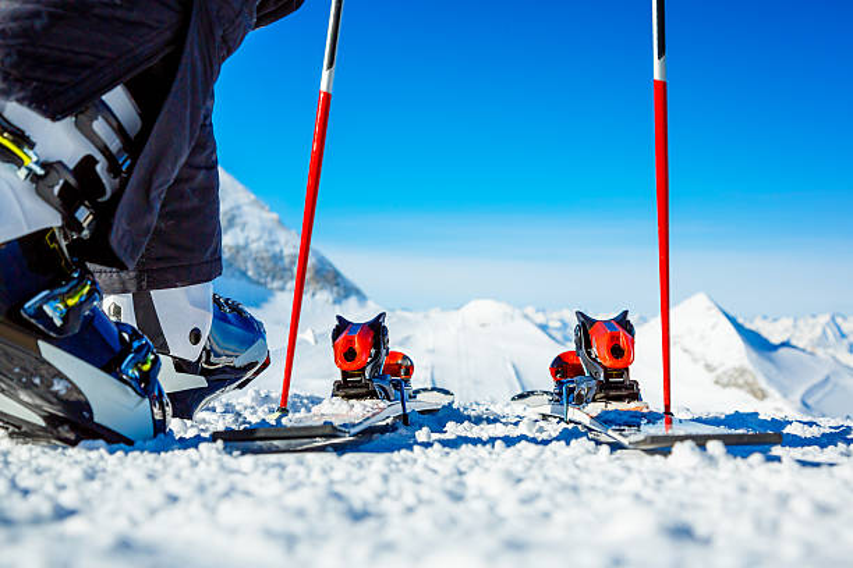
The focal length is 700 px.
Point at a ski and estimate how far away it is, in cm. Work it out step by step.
Location: (618, 394)
Opposite edges: (551, 364), (774, 444)
Size in pixels = sqrt((774 - 551)^2 + (444 - 364)^2) = 237 px
Actual size: about 47.2 cm
Distance from the camera = focal length * actual size / size in pixels = 700 * 47.2 / 237 = 139.4 cm
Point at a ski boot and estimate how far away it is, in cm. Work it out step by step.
Location: (197, 341)
Opposite edges: (109, 295), (252, 379)
Size in pixels = sqrt((252 - 109)^2 + (379 - 295)^2) = 166 px
Actual size: about 27.5 cm
Distance from the camera = focal length * actual size / size in pixels = 700 * 27.5 / 166 = 116.0 cm
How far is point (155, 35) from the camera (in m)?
0.838
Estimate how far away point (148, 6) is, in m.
0.829
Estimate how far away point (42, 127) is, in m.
0.787
